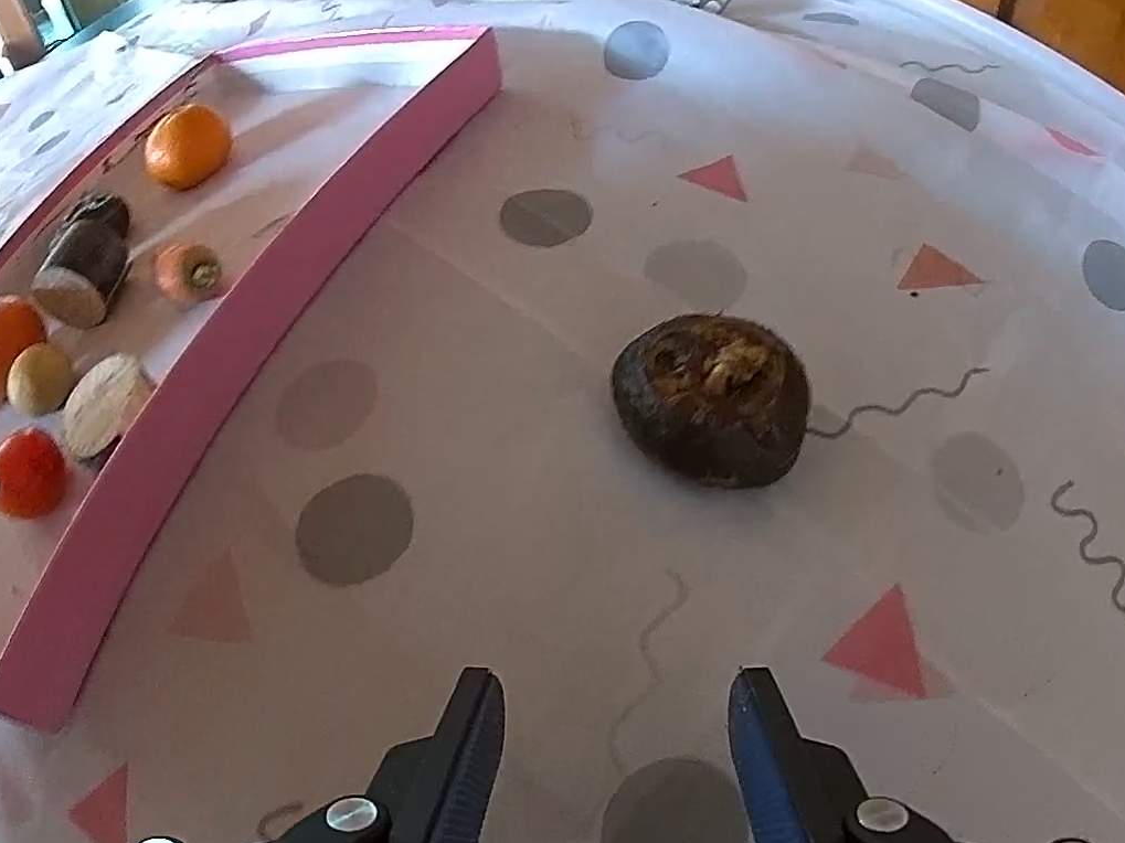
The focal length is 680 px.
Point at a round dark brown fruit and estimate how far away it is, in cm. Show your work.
Position in the image: (712, 394)
Opposite edges: (613, 395), (809, 406)
Apparent size = √((809 - 613)² + (406 - 395)²) = 196 px
Actual size ≈ 4.7 cm
Depth = focal length × actual size / apparent size = 680 × 4.7 / 196 = 16.3 cm
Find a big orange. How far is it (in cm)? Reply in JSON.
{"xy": [190, 139], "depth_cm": 21.8}
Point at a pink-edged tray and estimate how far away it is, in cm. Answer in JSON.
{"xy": [338, 119], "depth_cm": 25.1}
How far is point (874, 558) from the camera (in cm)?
15.8
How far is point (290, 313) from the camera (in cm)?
18.6
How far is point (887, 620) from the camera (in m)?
0.151
